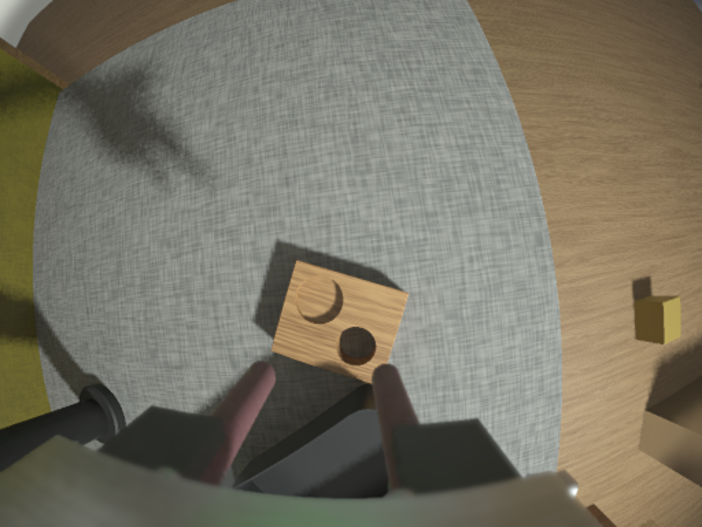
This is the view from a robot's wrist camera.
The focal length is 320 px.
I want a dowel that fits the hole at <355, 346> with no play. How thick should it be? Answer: 0.035 m
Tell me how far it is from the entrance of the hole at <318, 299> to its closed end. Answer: 0.008 m
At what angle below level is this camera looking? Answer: 83°
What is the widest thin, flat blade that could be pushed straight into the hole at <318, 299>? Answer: 0.043 m
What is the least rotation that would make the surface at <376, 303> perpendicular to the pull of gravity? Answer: 0°
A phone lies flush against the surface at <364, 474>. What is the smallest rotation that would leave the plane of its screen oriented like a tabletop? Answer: 0°
